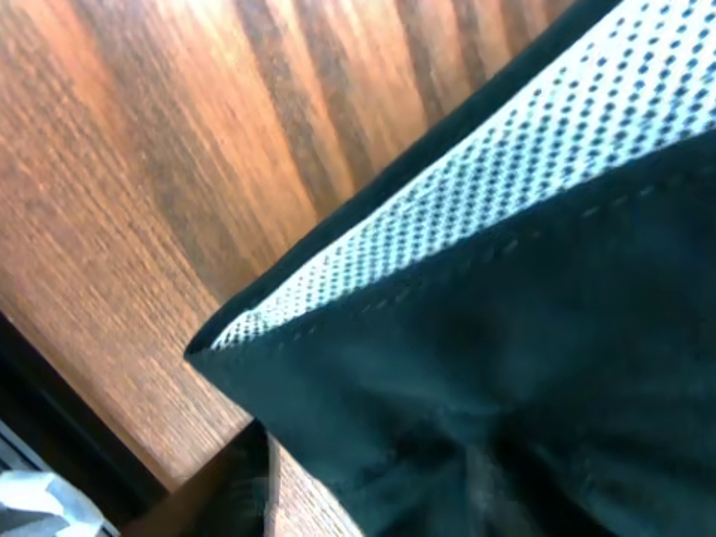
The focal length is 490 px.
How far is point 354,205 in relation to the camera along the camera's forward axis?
0.247 ft

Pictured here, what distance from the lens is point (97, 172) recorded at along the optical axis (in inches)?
3.68

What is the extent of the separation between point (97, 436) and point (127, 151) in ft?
0.360

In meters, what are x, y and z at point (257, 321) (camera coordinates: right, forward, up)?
(-0.019, 0.091, -0.010)

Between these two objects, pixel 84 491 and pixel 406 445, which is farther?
pixel 84 491

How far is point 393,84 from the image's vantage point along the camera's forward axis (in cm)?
6.4

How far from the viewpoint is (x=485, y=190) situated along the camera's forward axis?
2.55 inches

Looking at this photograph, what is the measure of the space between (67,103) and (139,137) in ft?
0.047

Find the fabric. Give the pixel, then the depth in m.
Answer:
[569, 416], 0.080 m

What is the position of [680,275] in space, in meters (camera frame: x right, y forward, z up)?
(0.042, 0.061, -0.001)

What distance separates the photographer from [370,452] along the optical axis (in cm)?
9.9

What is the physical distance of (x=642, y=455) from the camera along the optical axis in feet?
0.258

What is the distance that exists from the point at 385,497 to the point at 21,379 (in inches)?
4.40

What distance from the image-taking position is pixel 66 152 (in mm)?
93

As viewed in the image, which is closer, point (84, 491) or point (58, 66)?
point (58, 66)

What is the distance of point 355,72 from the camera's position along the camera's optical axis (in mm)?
65

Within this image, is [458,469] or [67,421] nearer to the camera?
[458,469]

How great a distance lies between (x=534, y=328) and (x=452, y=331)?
0.042 ft
